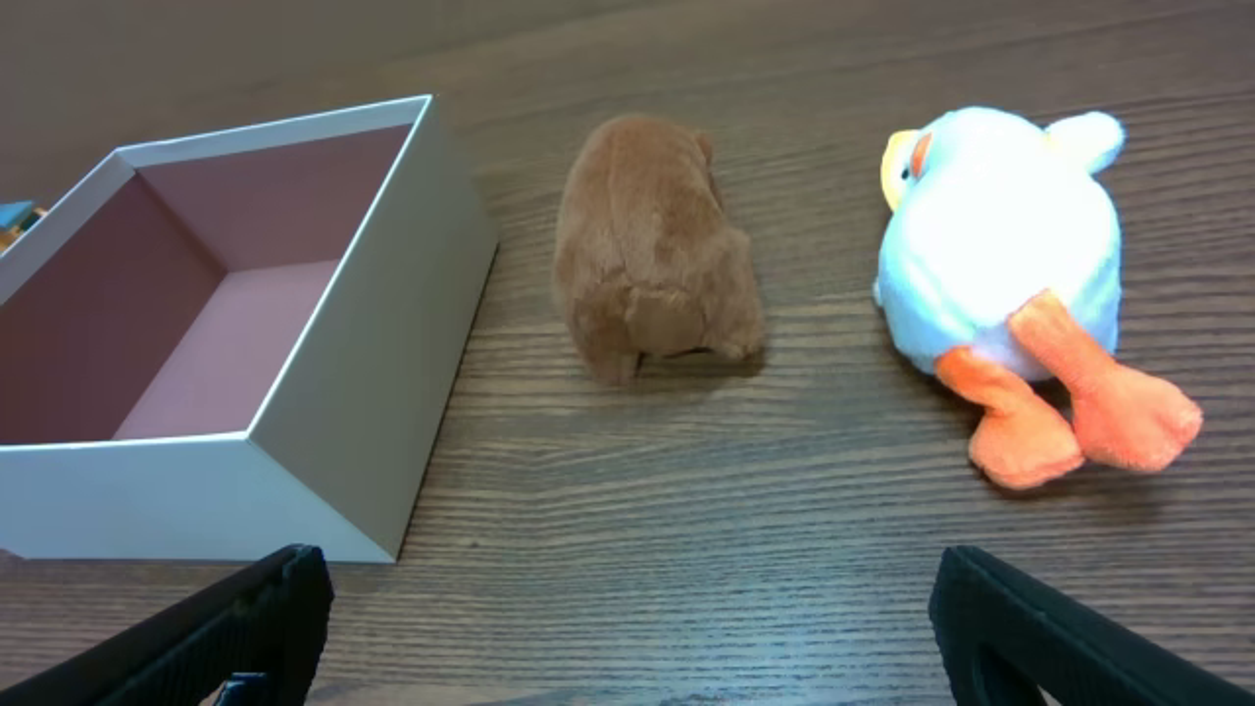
Q: The brown plush at pixel (652, 244) — real length? Tell me briefly.
A: It's 4.0 inches long.
Q: I'd like the distance from the camera to the brown plush at pixel (652, 244). Tell me briefly.
A: Roughly 9.1 inches from the viewpoint.
Q: How wide must the gripper open to fit around the brown plush at pixel (652, 244)? Tell me briefly.
A: Roughly 2.8 inches.
Q: How far apart are the brown plush at pixel (652, 244) and the white duck plush at pixel (1010, 257) in real space, point to point? Tell me briefly.
A: approx 4.7 inches
Q: Guess how far the white duck plush at pixel (1010, 257) is from the lens. Tell me briefly.
A: Somewhere near 8.1 inches.
